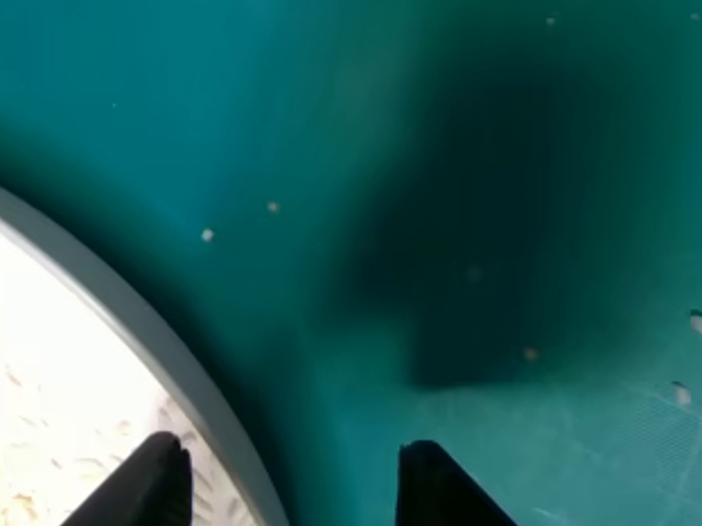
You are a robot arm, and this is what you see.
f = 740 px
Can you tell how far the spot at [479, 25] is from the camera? 9.2 centimetres
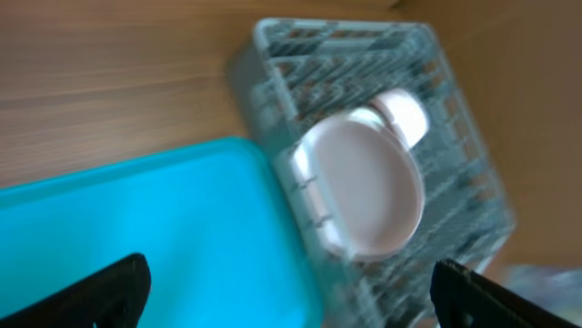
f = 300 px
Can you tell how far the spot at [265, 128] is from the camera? 41.2 centimetres
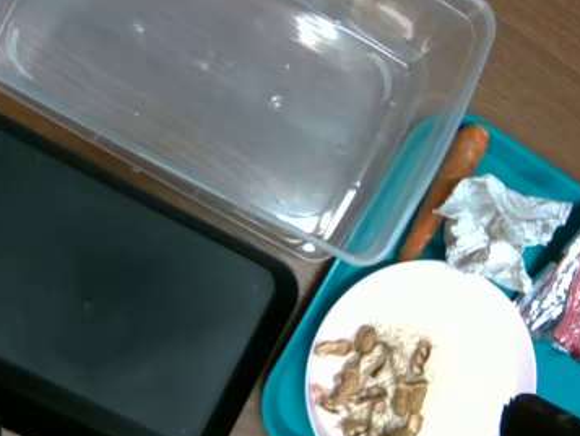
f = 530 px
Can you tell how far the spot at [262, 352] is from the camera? 40.0 centimetres
